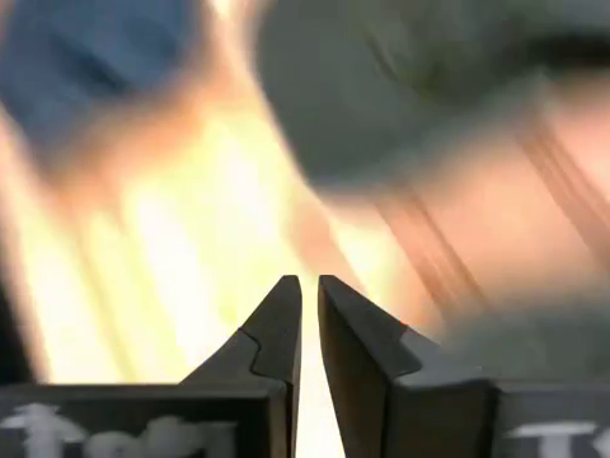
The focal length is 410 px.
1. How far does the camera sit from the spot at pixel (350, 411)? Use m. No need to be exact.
0.08m.
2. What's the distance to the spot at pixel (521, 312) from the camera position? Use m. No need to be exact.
0.24m.
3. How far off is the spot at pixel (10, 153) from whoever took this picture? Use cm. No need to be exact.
34cm.
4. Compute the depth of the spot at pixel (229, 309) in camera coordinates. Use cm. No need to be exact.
29cm.
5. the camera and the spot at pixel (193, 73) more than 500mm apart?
No.
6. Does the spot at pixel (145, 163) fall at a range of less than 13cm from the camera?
No.
